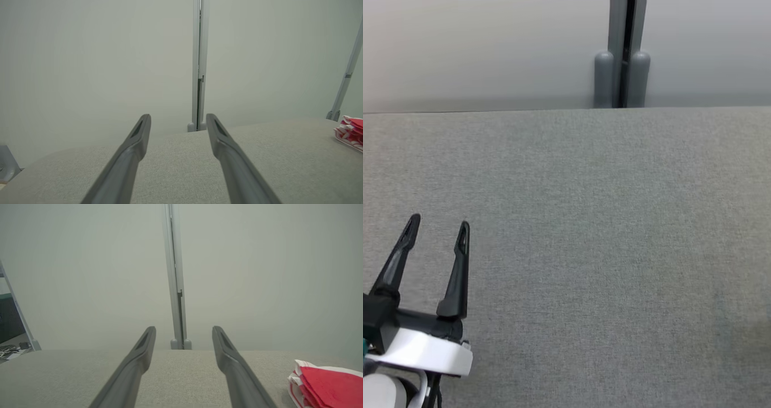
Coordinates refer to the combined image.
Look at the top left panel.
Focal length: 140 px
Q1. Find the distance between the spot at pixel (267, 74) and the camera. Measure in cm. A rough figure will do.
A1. 77 cm

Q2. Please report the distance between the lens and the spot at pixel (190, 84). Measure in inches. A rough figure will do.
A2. 28 in

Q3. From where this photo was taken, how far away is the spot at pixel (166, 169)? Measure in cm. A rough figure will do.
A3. 30 cm

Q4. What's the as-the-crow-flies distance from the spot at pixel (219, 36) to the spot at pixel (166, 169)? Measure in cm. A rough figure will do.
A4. 63 cm

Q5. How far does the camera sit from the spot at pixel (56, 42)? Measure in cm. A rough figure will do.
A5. 54 cm

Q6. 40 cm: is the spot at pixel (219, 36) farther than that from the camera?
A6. yes

